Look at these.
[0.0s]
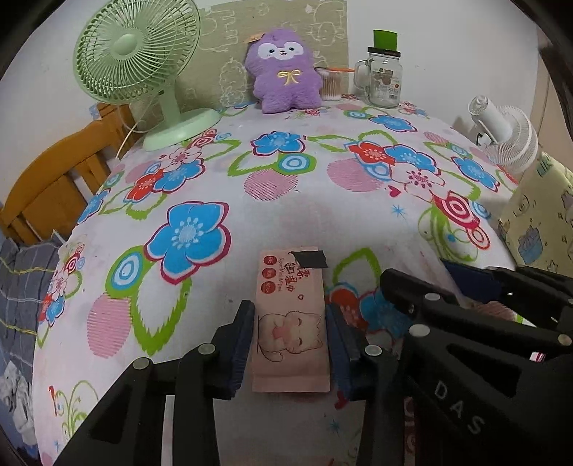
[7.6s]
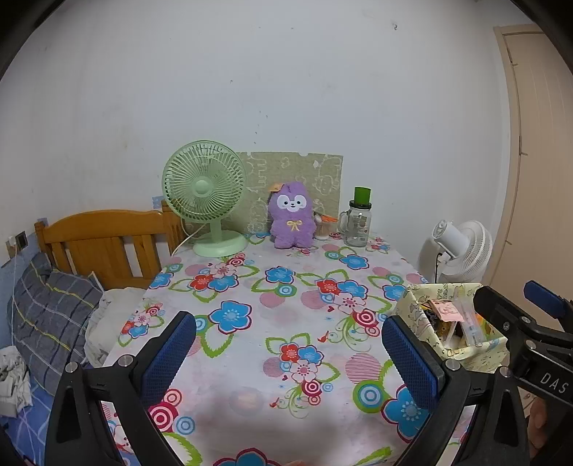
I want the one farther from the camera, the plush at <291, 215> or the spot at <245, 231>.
spot at <245, 231>

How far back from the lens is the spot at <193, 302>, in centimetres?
42.3

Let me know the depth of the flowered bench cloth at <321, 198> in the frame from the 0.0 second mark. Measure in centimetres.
19.5

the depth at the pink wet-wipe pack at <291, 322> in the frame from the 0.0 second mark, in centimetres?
11.1

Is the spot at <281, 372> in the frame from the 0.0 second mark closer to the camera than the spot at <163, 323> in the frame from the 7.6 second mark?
Yes.

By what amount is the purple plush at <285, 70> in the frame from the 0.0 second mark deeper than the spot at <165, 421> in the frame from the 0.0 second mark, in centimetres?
26.0

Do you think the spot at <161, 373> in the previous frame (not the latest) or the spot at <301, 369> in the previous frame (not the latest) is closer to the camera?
spot at <161, 373> in the previous frame (not the latest)

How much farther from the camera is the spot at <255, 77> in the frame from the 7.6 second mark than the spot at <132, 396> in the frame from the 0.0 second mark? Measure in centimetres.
56.6

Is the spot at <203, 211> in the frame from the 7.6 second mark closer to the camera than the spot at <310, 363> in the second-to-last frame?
No.

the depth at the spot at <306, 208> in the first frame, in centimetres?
18.7

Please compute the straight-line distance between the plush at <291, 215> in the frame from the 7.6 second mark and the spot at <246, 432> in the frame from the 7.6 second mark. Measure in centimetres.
56.6

